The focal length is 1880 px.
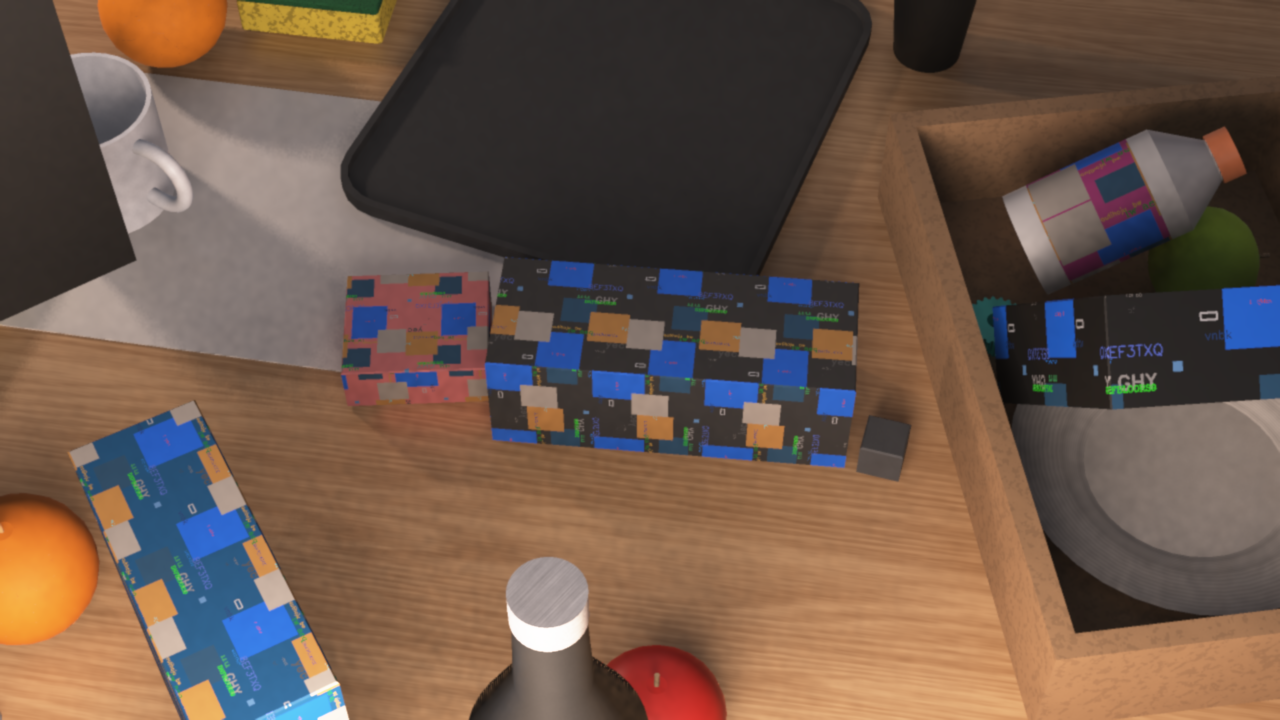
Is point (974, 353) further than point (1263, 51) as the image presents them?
No

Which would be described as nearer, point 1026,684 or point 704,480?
point 1026,684

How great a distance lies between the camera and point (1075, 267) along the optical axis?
3.571 feet

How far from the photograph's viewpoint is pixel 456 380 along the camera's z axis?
3.576 ft

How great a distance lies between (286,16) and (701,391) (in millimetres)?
452

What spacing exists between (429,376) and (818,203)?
0.942 ft

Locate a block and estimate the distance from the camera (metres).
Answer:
[883, 448], 1.059 metres

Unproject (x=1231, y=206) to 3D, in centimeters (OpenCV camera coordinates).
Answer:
(37.8, -9.8, 120.1)

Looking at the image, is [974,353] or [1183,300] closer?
[1183,300]

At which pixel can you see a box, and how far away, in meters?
(673, 361), 1.033 meters

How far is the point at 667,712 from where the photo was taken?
91.5cm

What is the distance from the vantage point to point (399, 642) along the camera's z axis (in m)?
1.011

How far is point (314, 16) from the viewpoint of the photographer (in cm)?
128.2

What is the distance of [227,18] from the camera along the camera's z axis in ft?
4.305

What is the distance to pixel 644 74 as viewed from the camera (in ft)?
4.174

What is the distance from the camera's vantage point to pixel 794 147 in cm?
123.1

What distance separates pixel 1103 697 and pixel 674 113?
49.3 centimetres

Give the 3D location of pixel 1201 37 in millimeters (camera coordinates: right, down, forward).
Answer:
(389, -223, 1301)

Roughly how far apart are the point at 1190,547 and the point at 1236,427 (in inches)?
3.60
